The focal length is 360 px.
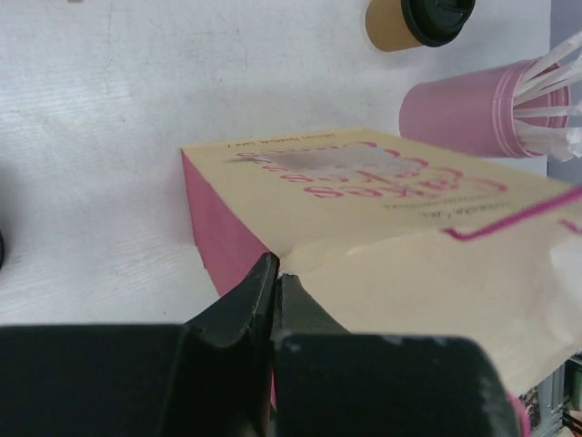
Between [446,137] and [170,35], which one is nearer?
[170,35]

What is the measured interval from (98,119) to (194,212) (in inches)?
4.76

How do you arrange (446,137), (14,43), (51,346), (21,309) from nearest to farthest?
(51,346) → (14,43) → (21,309) → (446,137)

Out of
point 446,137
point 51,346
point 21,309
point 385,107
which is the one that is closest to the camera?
point 51,346

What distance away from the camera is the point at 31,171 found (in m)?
0.310

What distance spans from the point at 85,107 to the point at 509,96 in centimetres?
40.7

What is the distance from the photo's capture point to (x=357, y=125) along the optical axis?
1.502 feet

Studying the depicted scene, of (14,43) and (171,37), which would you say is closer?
(14,43)

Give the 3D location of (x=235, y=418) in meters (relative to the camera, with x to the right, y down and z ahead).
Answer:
(-0.010, 0.035, 0.063)

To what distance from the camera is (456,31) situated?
0.371 metres

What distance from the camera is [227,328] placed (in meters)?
0.076

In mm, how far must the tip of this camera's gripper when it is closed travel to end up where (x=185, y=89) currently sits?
275

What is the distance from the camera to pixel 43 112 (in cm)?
30.7

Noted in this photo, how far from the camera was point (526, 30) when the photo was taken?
57.7cm

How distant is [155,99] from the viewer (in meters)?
0.346

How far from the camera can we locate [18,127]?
0.988ft

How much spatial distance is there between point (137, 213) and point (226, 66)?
0.579 feet

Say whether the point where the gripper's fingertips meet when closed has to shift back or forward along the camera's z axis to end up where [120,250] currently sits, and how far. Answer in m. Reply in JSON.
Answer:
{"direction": "forward", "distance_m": 0.205}

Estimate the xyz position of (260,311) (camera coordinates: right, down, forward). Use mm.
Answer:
(-7, 22, 87)

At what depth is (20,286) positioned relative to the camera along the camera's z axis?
0.320m

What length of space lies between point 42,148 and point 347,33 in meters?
0.352

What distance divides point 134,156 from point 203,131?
0.073 metres

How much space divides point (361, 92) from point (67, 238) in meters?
0.368

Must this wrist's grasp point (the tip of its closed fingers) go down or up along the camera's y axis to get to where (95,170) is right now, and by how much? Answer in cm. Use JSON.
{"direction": "up", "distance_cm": 6.6}

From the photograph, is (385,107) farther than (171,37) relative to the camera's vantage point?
Yes

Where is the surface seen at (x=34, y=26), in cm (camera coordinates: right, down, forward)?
(-21.3, -16.3, 29.5)

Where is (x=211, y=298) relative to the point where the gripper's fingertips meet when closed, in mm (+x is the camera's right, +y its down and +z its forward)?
(-83, 69, 257)
